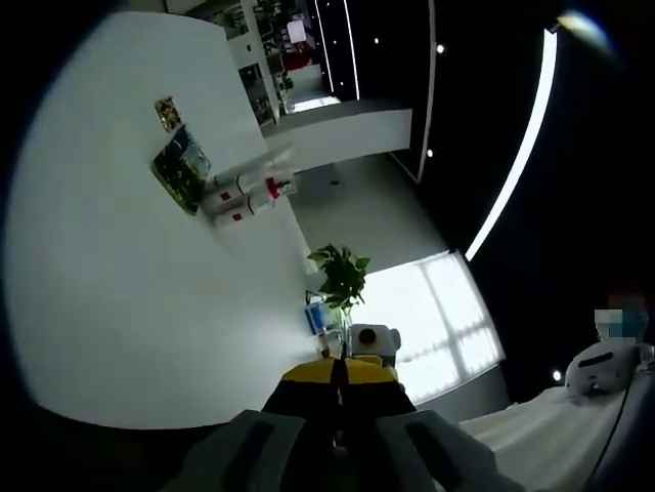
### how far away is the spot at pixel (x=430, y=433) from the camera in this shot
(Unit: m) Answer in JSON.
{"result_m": 0.044}

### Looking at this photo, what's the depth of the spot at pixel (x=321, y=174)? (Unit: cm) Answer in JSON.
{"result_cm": 357.6}

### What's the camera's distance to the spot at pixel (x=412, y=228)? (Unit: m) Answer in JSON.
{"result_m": 2.945}

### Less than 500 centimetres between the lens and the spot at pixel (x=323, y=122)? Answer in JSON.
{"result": true}

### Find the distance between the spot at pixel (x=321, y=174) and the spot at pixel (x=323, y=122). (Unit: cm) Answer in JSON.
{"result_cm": 129.2}

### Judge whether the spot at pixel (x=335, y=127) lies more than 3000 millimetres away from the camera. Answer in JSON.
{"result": false}

